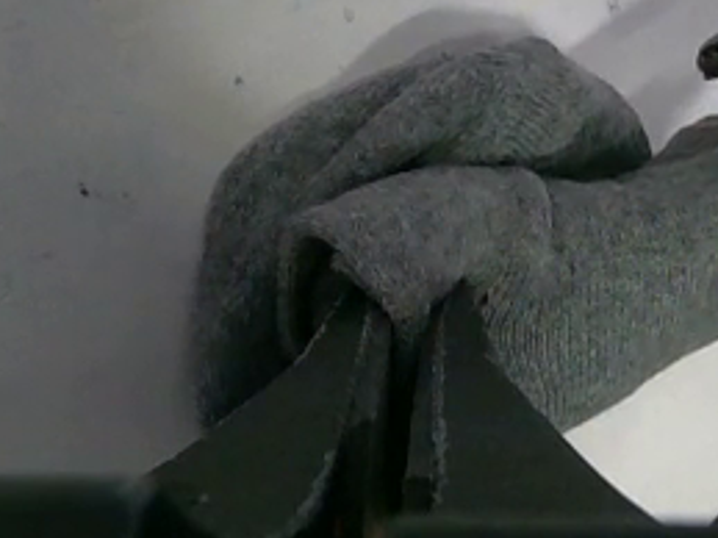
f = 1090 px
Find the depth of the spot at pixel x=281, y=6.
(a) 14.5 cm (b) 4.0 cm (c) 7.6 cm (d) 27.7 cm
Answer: (a) 14.5 cm
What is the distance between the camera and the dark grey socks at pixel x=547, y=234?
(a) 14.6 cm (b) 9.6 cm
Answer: (a) 14.6 cm
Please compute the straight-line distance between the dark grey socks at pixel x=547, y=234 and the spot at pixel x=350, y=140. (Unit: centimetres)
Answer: 3.0 cm
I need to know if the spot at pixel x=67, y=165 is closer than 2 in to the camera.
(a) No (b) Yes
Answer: (a) No
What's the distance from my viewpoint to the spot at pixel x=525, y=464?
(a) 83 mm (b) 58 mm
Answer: (a) 83 mm
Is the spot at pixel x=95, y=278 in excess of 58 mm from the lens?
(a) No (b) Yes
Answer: (b) Yes
